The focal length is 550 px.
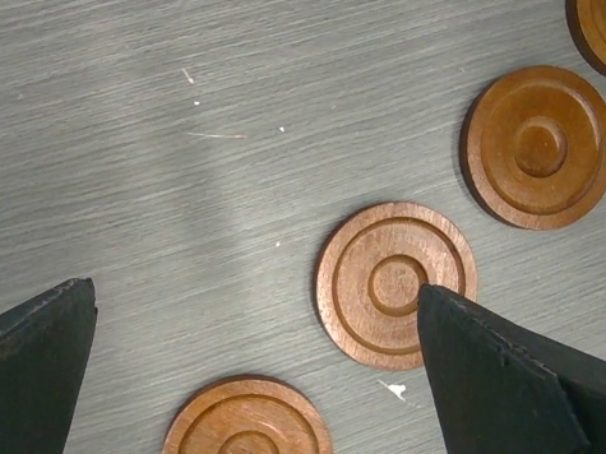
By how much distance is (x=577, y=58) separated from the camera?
392mm

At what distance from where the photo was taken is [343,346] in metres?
0.356

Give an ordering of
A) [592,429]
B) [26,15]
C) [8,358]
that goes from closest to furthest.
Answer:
[592,429]
[8,358]
[26,15]

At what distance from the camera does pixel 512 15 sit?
0.380m

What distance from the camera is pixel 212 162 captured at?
34.4cm

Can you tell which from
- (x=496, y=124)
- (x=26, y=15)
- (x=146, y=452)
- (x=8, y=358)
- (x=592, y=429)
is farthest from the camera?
(x=496, y=124)

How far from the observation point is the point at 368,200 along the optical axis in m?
0.365

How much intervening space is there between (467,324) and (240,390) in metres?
0.253

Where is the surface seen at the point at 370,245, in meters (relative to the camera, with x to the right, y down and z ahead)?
(0.043, 0.012, 0.359)

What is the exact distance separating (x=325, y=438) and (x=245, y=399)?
0.059m

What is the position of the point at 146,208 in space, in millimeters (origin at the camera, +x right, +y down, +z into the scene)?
(-98, -11, 336)

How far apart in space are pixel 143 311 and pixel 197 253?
4.9 centimetres

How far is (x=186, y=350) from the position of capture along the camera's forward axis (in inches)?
13.59

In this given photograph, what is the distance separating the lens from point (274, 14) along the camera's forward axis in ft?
1.141

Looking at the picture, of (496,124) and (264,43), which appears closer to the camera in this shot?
(264,43)

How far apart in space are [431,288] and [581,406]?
0.067 meters

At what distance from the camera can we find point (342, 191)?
0.362 metres

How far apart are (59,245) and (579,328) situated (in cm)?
35.6

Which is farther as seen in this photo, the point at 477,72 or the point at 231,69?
the point at 477,72

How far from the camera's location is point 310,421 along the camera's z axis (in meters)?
0.354

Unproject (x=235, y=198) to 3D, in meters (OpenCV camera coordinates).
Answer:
(-0.043, -0.018, 0.348)

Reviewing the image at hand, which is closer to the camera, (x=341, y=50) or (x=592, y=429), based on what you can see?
(x=592, y=429)

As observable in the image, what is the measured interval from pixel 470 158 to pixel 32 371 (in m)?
0.316
